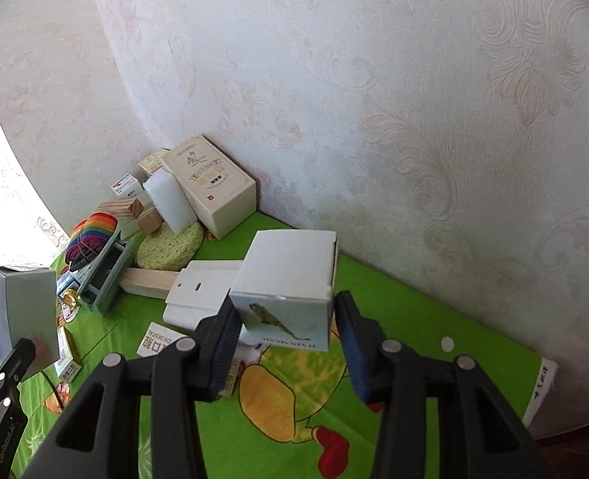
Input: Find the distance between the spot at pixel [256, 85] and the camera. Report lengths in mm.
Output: Approximately 156mm.
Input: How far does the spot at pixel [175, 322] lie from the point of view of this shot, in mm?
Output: 183mm.
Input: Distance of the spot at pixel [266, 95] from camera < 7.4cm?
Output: no
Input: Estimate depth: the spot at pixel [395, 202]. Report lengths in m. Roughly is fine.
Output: Depth: 0.15m.
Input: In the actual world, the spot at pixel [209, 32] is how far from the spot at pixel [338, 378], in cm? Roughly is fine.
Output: Roughly 26cm in a straight line.
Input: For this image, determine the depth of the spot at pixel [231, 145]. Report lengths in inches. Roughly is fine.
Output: The depth is 9in.
